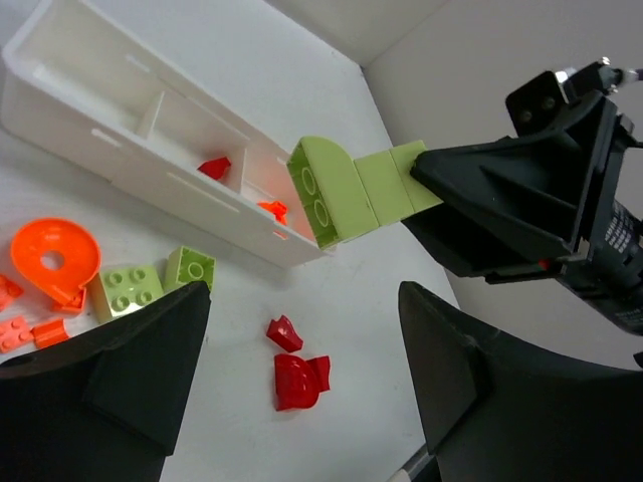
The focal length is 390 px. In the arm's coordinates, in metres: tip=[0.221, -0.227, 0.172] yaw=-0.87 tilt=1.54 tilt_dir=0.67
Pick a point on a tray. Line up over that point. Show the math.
Tray: pixel (70, 105)
Where the gripper would land: (116, 387)
Error right in the image ≈ -0.095 m
Error up in the image ≈ 0.130 m
Image right, in the arm's axes = (cos(yaw), sin(yaw)) = (cos(-0.87), sin(-0.87)) = (0.645, -0.764)
Image up, in the arm's axes = (-sin(yaw), cos(yaw)) = (0.764, 0.645)
Move = error right × image right + error up × image up = -0.095 × (0.645, -0.764) + 0.130 × (0.764, 0.645) = (0.038, 0.156) m
Target = tip + move = (0.221, -0.227) + (0.038, 0.156) = (0.259, -0.071) m
Distance to move = √(0.038² + 0.156²) = 0.161 m
Already lined up (within 0.02 m)? 0.161 ≥ 0.02, so no
